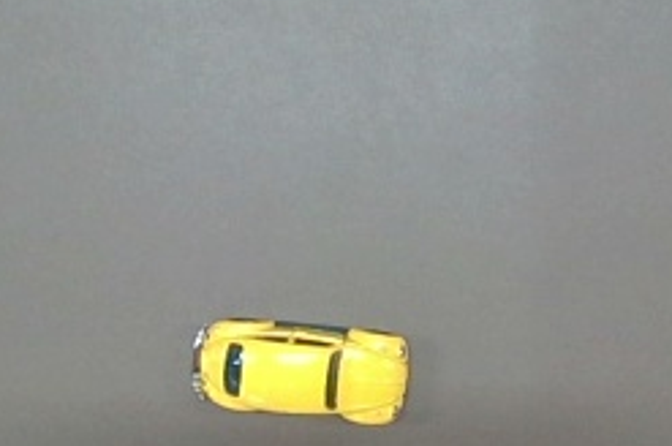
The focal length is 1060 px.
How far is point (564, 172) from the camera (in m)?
0.549
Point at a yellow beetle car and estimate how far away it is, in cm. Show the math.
Position in the image: (281, 368)
Edges: (195, 358), (406, 380)
Apparent span = √((406 − 195)² + (380 − 358)²) = 212 px
Actual span ≈ 10.7 cm
Depth = focal length × actual span / apparent span = 1060 × 10.7 / 212 = 53.5 cm
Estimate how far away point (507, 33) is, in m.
0.543
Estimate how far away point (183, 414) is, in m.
0.555
